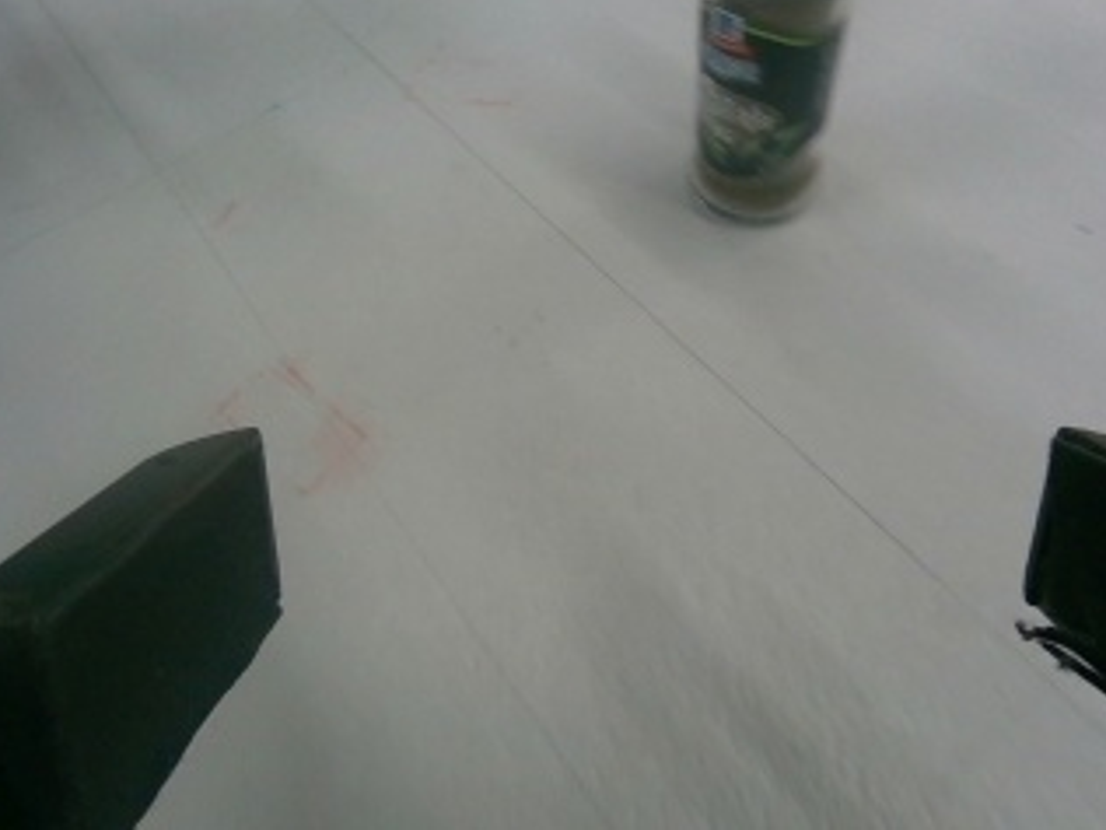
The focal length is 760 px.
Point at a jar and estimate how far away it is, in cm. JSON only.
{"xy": [768, 33], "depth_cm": 18.2}
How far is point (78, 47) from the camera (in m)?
0.323
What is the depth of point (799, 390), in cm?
20.7
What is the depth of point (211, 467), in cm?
7.6
